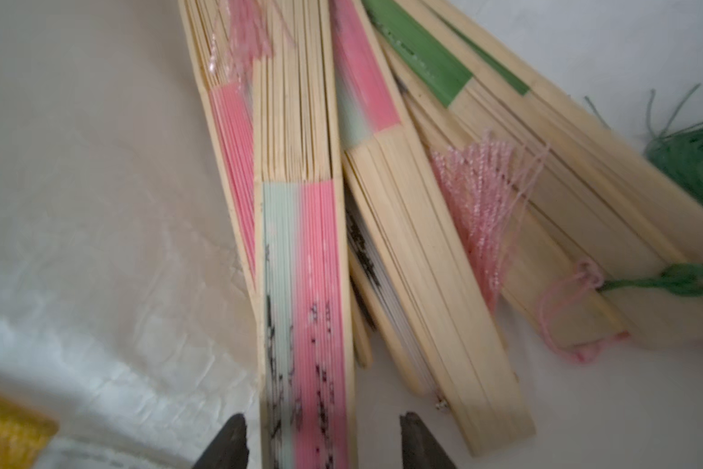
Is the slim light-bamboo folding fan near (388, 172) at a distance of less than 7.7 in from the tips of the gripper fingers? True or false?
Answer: true
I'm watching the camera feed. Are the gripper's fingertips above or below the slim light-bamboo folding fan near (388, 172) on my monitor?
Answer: below
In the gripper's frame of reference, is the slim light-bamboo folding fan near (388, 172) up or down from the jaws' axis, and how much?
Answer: up by 2.6 in
